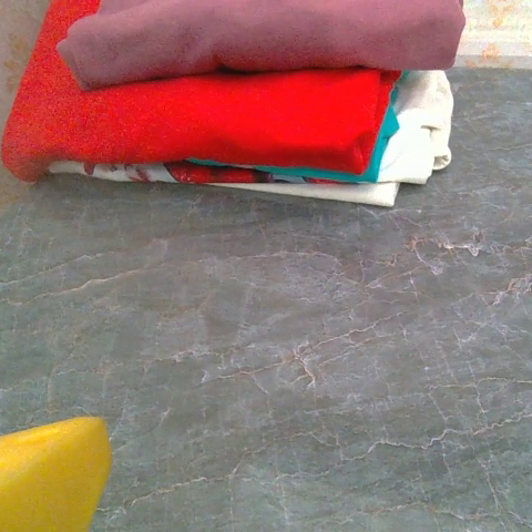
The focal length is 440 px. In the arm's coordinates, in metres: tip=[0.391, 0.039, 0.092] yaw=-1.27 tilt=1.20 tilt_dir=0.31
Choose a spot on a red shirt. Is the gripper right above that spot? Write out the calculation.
Red shirt: pixel (201, 115)
Where the gripper would land: (334, 521)
Error right in the image: about -0.067 m
Error up in the image: about 0.185 m
Image right, in the arm's axes = (cos(yaw), sin(yaw)) = (cos(-1.27), sin(-1.27)) = (0.296, -0.955)
Image up, in the arm's axes = (-sin(yaw), cos(yaw)) = (0.955, 0.296)
Move = error right * image right + error up * image up = -0.067 * (0.296, -0.955) + 0.185 * (0.955, 0.296) = (0.157, 0.119) m
Target = tip + move = (0.391, 0.039) + (0.157, 0.119) = (0.548, 0.158) m
Length of the move = sqrt(0.157^2 + 0.119^2) = 0.197 m
Lined up (within 0.02 m)? 0.197 >= 0.02, so no
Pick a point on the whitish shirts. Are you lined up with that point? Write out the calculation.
Whitish shirts: pixel (423, 122)
Where the gripper would land: (334, 521)
Error right in the image: about 0.064 m
Error up in the image: about 0.222 m
Image right, in the arm's axes = (cos(yaw), sin(yaw)) = (cos(-1.27), sin(-1.27)) = (0.296, -0.955)
Image up, in the arm's axes = (-sin(yaw), cos(yaw)) = (0.955, 0.296)
Move = error right * image right + error up * image up = 0.064 * (0.296, -0.955) + 0.222 * (0.955, 0.296) = (0.231, 0.005) m
Target = tip + move = (0.391, 0.039) + (0.231, 0.005) = (0.622, 0.044) m
Length of the move = sqrt(0.231^2 + 0.005^2) = 0.231 m
Lined up (within 0.02 m)? 0.231 >= 0.02, so no
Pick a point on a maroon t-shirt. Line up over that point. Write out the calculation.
Maroon t-shirt: pixel (266, 39)
Where the gripper would land: (334, 521)
Error right in the image: about -0.029 m
Error up in the image: about 0.212 m
Image right, in the arm's axes = (cos(yaw), sin(yaw)) = (cos(-1.27), sin(-1.27)) = (0.296, -0.955)
Image up, in the arm's axes = (-sin(yaw), cos(yaw)) = (0.955, 0.296)
Move = error right * image right + error up * image up = -0.029 * (0.296, -0.955) + 0.212 * (0.955, 0.296) = (0.194, 0.090) m
Target = tip + move = (0.391, 0.039) + (0.194, 0.090) = (0.585, 0.129) m
Length of the move = sqrt(0.194^2 + 0.090^2) = 0.214 m
Lined up before moving (within 0.02 m)? 0.214 >= 0.02, so no
